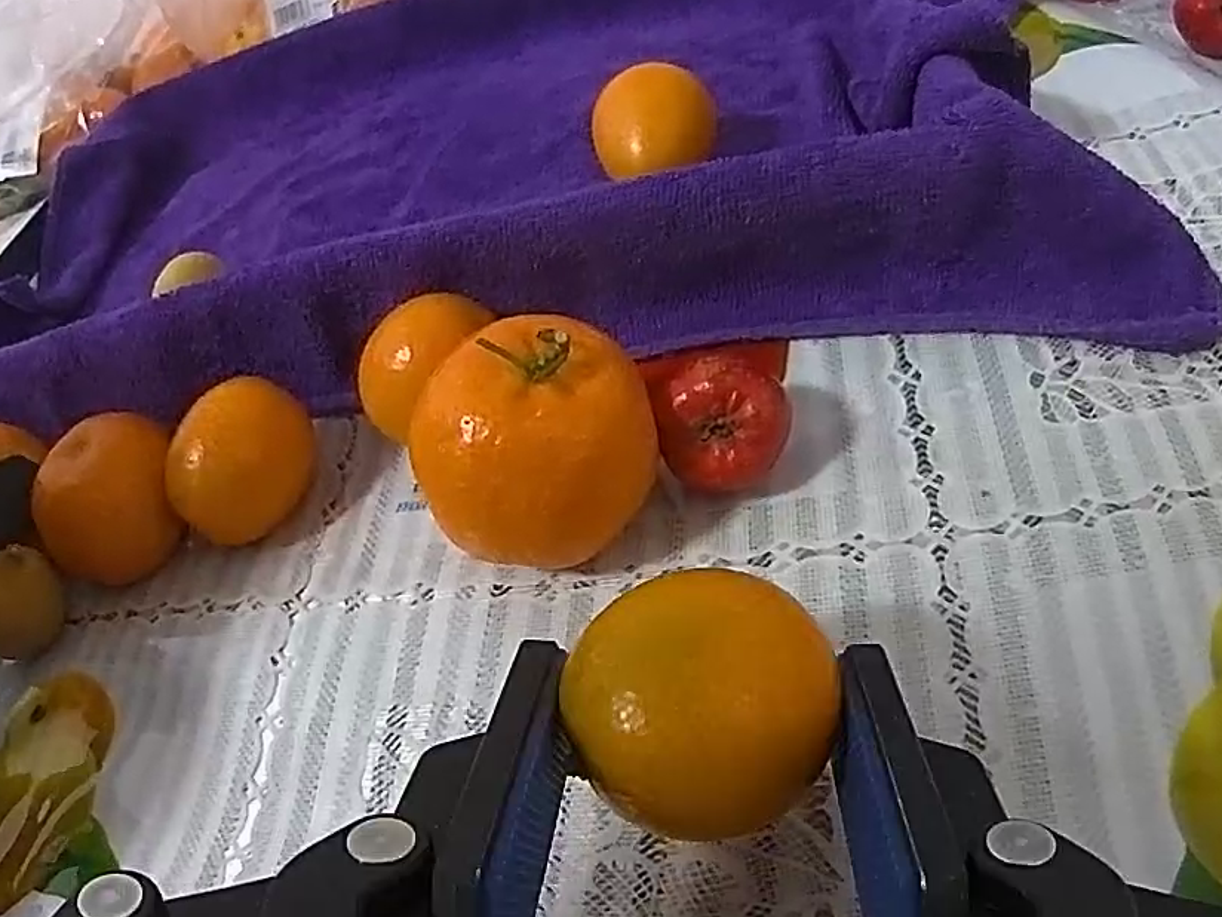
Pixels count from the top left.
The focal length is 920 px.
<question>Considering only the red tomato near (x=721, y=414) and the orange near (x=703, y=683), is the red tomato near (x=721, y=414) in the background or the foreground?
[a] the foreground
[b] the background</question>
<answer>b</answer>
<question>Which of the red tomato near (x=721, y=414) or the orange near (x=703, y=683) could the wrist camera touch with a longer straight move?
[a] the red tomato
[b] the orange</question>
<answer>a</answer>
